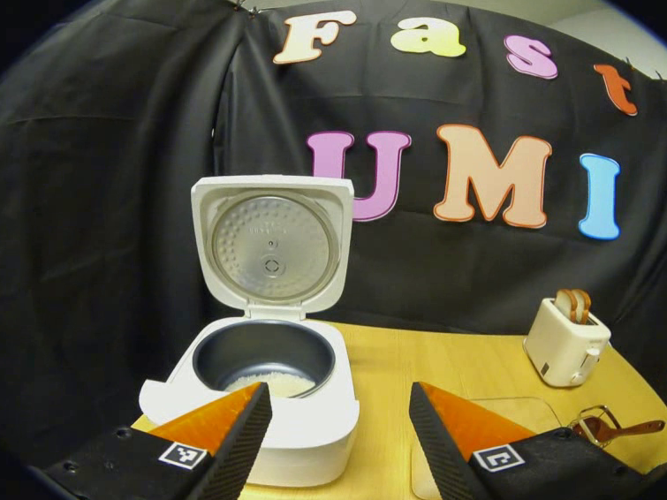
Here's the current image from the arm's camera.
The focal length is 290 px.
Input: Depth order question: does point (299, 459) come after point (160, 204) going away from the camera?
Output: no
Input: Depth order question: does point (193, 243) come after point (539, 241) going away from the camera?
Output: yes
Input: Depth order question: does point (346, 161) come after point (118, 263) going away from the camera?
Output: yes
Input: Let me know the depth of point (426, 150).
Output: 67.9 cm
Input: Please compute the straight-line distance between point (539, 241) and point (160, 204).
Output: 104.8 cm
